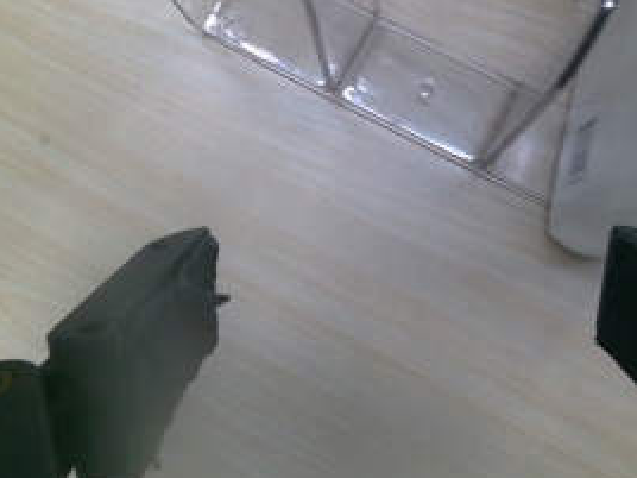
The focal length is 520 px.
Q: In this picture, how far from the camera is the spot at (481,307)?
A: It's 23.7 cm away.
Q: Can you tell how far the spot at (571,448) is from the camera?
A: Around 22.8 cm.
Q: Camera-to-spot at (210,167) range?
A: About 25.9 cm from the camera.
